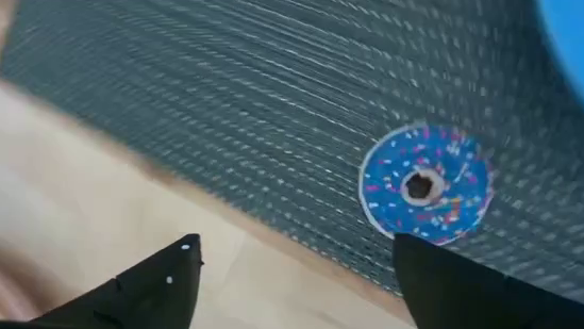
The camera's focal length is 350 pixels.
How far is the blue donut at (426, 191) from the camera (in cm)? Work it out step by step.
True size ≈ 5.2 cm
Opposite edges: (361, 174), (492, 192)
Size in pixels = sqrt((492 - 361)^2 + (192 - 174)^2) = 132 px
Depth = focal length * true size / size in pixels = 350 * 5.2 / 132 = 13.8 cm
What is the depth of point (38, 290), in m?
0.211
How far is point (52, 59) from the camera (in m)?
0.199
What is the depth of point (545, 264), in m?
0.135
